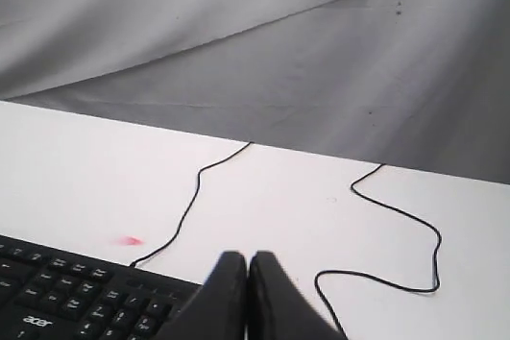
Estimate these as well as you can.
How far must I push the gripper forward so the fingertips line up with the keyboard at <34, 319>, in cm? 20.7 cm
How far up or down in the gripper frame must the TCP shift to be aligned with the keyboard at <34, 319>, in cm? down by 15.6 cm
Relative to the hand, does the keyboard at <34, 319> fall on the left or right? left
